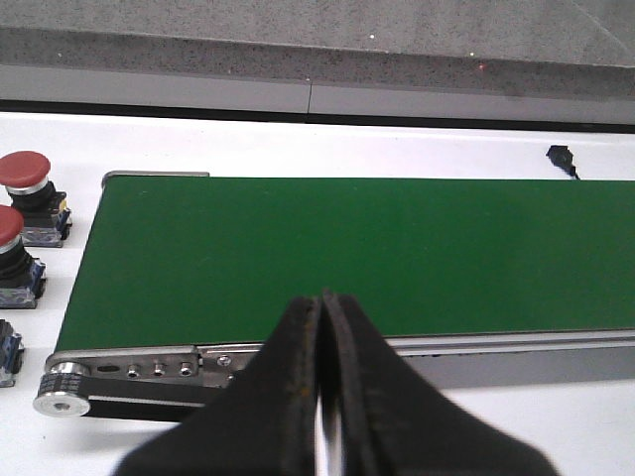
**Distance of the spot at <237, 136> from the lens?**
~54.3 cm.

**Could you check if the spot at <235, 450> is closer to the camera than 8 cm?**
Yes.

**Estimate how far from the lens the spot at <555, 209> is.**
~40.8 cm.

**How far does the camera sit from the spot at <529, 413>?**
~35.2 cm.

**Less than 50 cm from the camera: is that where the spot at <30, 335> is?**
Yes.

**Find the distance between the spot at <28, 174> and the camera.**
~35.9 cm.

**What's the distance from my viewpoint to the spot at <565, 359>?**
~38.7 cm.

